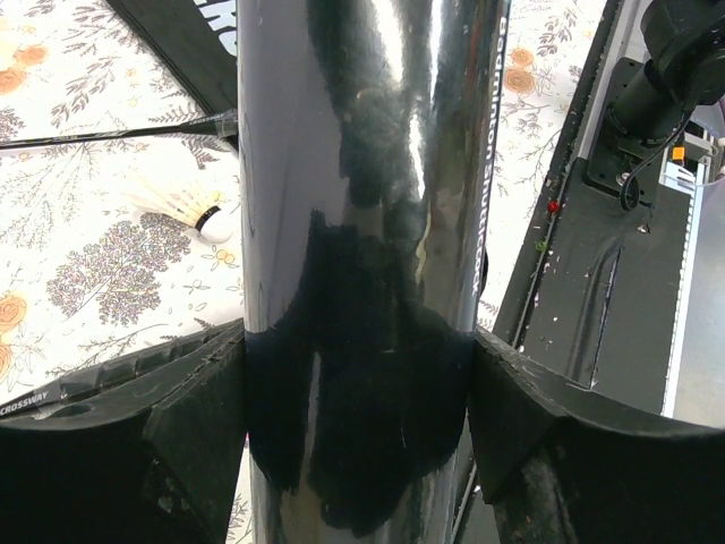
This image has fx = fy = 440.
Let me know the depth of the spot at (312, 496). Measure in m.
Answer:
0.109 m from the camera.
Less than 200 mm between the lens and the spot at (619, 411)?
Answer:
yes
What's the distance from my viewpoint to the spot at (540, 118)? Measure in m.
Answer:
It's roughly 0.472 m from the lens.
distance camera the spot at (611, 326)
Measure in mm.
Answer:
The camera is 374 mm from the spot at (611, 326).
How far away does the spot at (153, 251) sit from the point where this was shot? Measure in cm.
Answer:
Roughly 36.8 cm from the viewpoint.
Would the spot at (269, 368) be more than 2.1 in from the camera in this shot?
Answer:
yes
